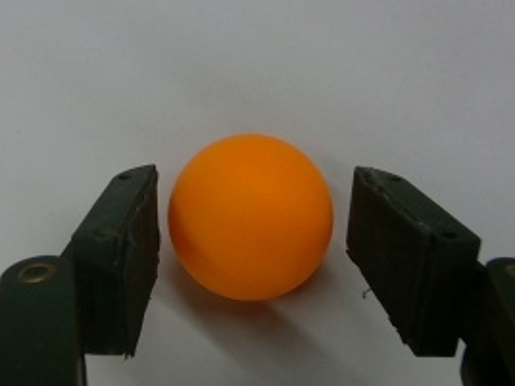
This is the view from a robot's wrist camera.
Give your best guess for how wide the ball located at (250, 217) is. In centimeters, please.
3.3 cm.
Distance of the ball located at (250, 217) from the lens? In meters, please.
0.078 m.
